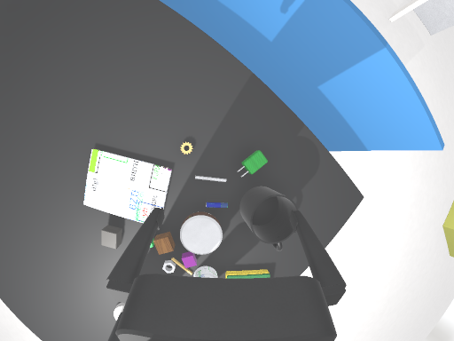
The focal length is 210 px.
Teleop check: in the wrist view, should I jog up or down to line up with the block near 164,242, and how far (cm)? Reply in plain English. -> 19.9 centimeters down.
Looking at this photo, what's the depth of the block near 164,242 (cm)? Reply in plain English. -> Somewhere near 39.8 centimeters.
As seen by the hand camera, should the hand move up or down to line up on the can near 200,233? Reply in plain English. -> Down in the wrist-cam view.
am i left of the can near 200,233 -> nope
